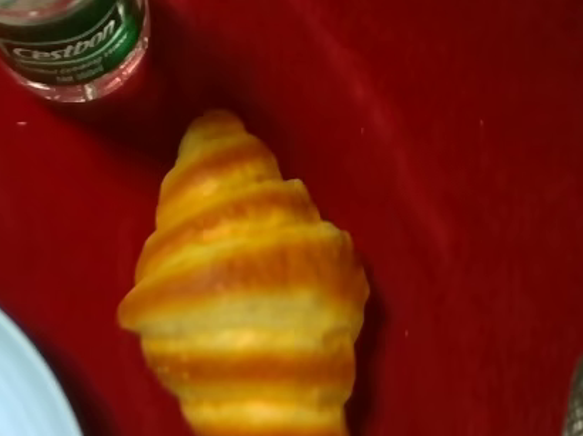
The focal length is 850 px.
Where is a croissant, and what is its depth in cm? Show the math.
Pixel: (248, 335)
Endpoints: (169, 390), (362, 271)
Size in the image = √((362 - 169)² + (390 - 271)²) = 227 px
Physical size ≈ 7.8 cm
Distance from the camera = focal length × physical size / size in the image = 850 × 7.8 / 227 = 29.2 cm
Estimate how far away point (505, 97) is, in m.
0.334
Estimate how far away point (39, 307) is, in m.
0.321
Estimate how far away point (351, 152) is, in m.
0.330
